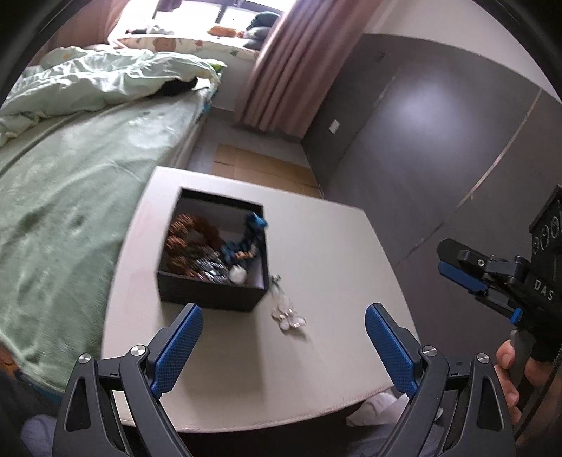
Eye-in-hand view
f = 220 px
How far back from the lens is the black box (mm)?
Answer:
Close to 188mm.
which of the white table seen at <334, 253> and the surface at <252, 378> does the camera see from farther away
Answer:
The white table seen at <334, 253> is more distant.
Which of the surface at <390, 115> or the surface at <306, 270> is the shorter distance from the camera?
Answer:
The surface at <306, 270>, it seems.
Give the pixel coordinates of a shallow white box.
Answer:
I can't see the shallow white box here.
